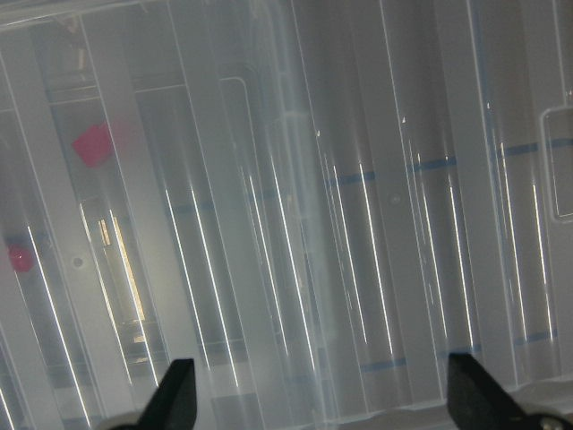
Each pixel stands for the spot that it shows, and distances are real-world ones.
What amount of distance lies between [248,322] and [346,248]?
0.100 meters

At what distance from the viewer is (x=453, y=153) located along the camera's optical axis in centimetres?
31.3

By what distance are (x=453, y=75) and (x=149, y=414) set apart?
0.293 m

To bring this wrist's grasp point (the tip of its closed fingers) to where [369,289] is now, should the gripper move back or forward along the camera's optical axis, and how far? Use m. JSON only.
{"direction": "forward", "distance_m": 0.171}

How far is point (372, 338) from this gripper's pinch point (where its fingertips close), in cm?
19.1

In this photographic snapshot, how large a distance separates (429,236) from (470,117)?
0.308ft

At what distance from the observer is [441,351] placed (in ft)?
1.107

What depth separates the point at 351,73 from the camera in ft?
1.009

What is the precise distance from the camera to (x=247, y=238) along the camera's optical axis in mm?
328

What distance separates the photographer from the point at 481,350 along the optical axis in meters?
0.337

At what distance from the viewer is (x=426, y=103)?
30.8cm

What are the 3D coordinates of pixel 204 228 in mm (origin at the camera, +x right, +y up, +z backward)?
(-66, -11, -329)

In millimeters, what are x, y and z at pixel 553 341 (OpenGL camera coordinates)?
(215, -103, -335)

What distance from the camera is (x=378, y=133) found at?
12.28 inches

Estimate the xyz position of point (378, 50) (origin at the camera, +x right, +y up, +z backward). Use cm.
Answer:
(6.5, 12.0, -30.3)

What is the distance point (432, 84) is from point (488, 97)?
42mm

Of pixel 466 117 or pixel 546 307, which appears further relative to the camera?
pixel 546 307

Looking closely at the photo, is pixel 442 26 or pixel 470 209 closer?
pixel 442 26

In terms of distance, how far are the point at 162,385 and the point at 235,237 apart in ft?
0.675

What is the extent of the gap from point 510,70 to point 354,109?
11.6 cm

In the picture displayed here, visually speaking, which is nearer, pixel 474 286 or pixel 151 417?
pixel 151 417

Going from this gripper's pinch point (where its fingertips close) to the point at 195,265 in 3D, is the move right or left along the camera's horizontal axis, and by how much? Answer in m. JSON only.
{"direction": "left", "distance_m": 0.086}

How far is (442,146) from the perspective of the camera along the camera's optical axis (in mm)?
313

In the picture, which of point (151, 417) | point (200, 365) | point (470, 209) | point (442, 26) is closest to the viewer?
point (151, 417)

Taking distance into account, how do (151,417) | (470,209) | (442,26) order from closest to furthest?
(151,417) → (442,26) → (470,209)

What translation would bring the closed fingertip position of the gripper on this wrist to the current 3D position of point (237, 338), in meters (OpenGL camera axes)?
(-0.053, -0.043, -0.182)

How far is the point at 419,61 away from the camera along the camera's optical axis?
304 mm
